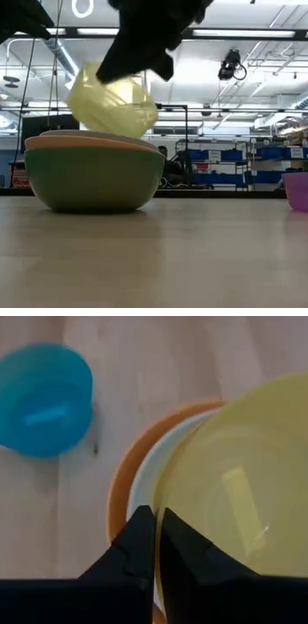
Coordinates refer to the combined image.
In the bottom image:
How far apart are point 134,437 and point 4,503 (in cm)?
14.7

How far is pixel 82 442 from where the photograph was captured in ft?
0.97

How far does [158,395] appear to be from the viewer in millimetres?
318

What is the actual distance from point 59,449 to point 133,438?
0.08m

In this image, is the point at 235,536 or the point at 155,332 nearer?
the point at 235,536

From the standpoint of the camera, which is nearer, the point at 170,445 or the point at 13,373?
the point at 170,445

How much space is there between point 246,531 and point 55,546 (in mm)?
180

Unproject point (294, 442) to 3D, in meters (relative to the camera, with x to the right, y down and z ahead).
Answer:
(0.067, -0.013, 0.146)

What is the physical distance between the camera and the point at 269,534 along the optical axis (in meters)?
0.14

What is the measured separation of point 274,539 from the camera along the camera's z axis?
14.4 cm

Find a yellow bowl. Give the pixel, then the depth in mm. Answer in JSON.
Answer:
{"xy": [288, 477], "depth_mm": 147}

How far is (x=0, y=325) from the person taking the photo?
0.37 meters

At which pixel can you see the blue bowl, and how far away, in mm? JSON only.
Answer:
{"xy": [33, 397], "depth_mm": 313}

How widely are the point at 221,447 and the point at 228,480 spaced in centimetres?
1.7

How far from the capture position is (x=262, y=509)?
144mm

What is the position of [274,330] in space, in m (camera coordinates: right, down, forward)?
(0.139, -0.162, 0.350)

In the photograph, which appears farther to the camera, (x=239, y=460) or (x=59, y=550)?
(x=59, y=550)

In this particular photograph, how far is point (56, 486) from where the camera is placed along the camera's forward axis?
0.912ft

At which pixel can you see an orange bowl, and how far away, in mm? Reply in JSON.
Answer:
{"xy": [122, 481], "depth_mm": 200}

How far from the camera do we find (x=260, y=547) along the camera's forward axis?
0.467 ft
